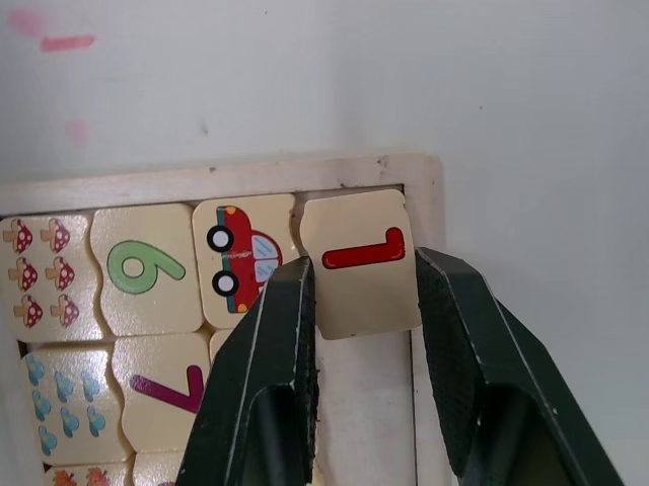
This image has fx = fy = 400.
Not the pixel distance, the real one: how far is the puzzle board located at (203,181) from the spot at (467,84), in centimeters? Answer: 7.3
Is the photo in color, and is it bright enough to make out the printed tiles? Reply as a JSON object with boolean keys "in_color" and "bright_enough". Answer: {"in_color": true, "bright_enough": true}
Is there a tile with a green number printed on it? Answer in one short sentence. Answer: Yes, one tile has a green number on it.
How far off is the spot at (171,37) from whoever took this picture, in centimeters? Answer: 10.2
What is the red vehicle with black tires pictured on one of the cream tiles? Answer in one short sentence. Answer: It is a car.
